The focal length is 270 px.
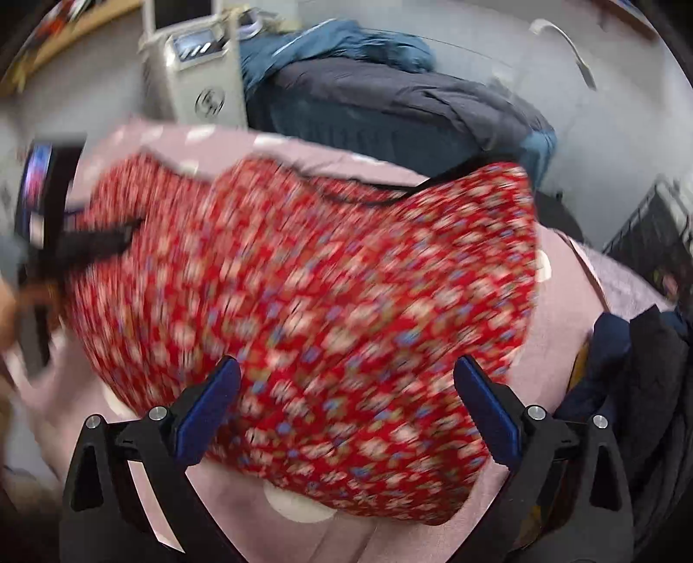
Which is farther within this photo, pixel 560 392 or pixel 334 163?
pixel 334 163

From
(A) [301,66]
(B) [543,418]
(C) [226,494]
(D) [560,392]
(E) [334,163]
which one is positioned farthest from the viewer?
(A) [301,66]

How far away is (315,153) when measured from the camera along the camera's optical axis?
18.22 inches

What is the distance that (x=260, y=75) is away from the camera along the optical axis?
1013 millimetres

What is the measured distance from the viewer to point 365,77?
889 millimetres

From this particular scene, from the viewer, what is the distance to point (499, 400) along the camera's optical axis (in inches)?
3.00

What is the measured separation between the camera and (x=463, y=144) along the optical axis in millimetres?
669

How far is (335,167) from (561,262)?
435 millimetres

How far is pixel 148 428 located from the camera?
0.055 m

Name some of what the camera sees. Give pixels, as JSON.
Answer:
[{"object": "garment", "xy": [325, 303]}, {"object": "cover", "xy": [303, 533]}]

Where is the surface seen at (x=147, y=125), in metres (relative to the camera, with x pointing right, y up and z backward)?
(-0.723, 0.588, -0.643)

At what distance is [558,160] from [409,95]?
0.900m

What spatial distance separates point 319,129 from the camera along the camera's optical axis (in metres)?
1.094

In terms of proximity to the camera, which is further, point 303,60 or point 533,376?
point 303,60

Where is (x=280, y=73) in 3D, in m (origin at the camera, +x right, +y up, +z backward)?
(-0.339, 1.124, -1.049)

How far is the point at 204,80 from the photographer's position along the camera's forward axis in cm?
79.3

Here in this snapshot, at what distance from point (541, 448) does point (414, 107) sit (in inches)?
35.93

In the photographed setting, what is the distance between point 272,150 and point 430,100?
1.796 ft
